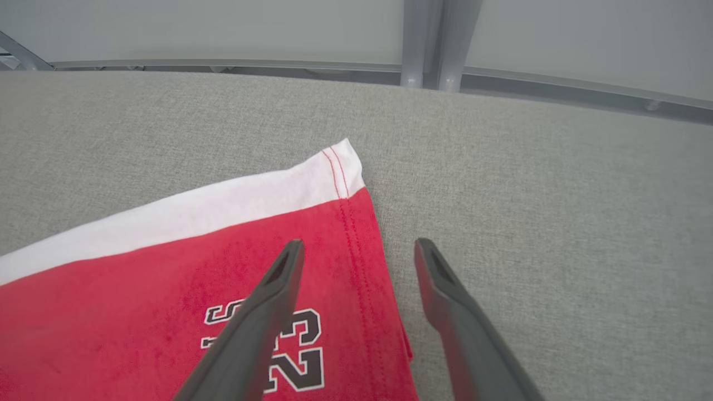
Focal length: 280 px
(1) Point to the garment, then give the depth in cm. Write 'absent' for anything that's not in the picture.
Solution: (184, 278), 15.4 cm
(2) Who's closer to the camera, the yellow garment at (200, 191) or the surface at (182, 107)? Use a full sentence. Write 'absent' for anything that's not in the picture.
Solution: absent
